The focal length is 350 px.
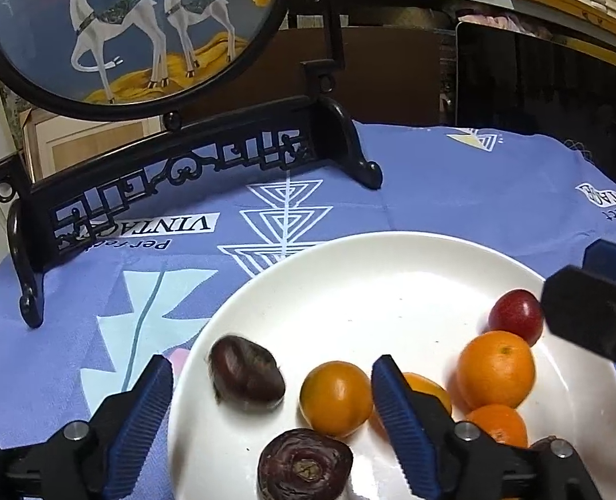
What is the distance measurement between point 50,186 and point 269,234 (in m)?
0.216

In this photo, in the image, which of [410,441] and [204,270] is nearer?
[410,441]

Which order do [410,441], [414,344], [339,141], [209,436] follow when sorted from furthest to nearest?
[339,141] → [414,344] → [209,436] → [410,441]

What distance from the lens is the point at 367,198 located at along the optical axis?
1.197ft

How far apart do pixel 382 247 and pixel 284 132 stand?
0.660ft

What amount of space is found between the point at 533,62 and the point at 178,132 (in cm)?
107.1

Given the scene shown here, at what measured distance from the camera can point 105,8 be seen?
0.692 ft

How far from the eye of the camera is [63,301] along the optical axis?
258 millimetres

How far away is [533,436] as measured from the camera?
14.9 centimetres

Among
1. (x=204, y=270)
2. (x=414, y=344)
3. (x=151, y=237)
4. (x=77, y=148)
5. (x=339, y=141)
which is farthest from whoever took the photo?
(x=77, y=148)

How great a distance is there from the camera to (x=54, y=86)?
0.221 m

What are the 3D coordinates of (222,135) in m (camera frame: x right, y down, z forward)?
(-0.084, -0.118, 0.339)

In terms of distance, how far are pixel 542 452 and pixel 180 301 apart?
247mm

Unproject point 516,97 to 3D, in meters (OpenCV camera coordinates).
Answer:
(0.653, -0.475, 0.878)

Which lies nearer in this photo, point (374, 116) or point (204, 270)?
point (204, 270)

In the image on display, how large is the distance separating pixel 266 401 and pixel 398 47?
1057mm

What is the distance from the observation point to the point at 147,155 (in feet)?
1.001

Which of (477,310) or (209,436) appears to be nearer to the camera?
(209,436)

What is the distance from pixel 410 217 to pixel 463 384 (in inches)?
7.94

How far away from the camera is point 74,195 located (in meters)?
0.279

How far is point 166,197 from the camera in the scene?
13.52 inches

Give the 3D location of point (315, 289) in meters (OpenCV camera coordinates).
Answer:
(0.005, 0.026, 0.232)

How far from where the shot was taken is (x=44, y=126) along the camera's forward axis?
3.094 feet
